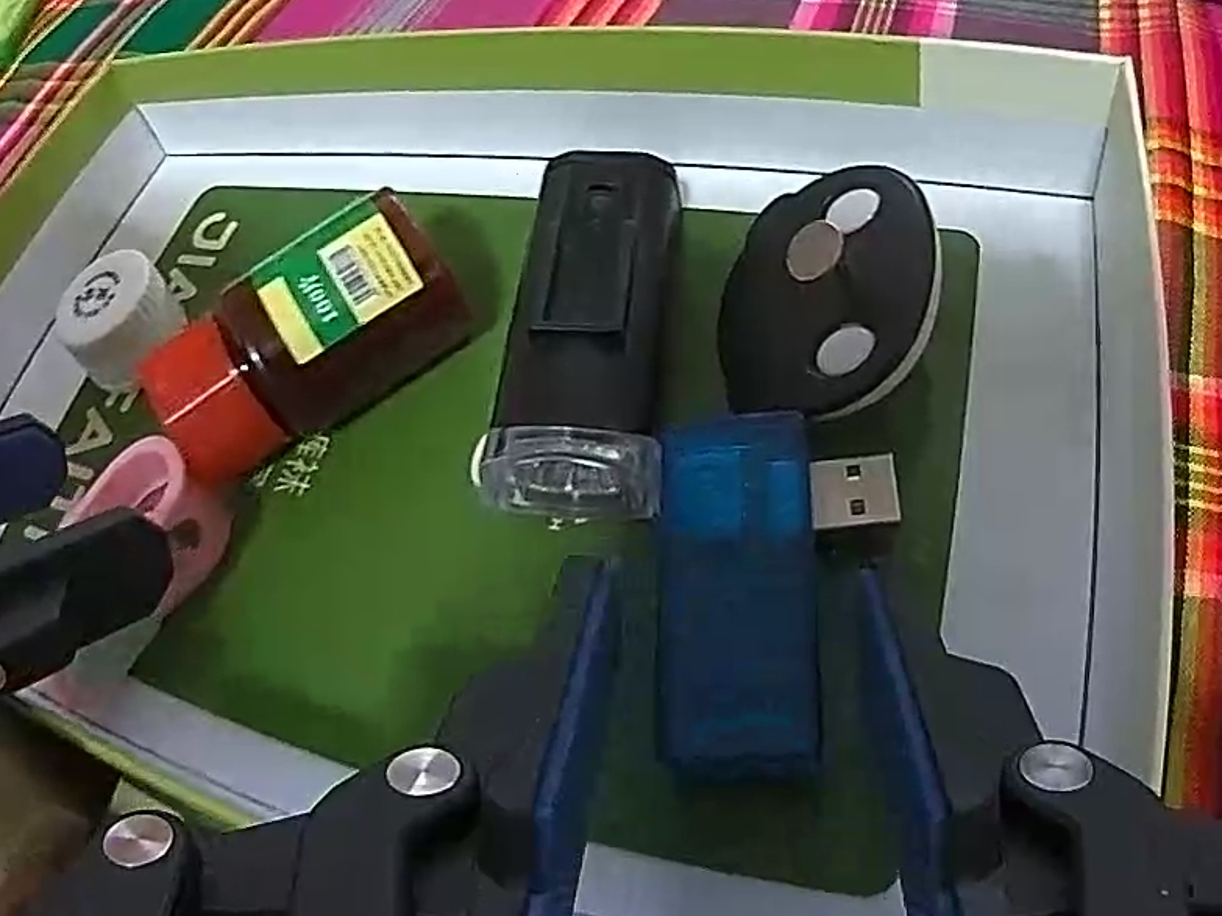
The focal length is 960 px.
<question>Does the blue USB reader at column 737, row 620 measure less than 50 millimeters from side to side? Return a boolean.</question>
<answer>True</answer>
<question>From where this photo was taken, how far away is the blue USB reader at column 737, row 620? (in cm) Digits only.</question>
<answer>12.3</answer>
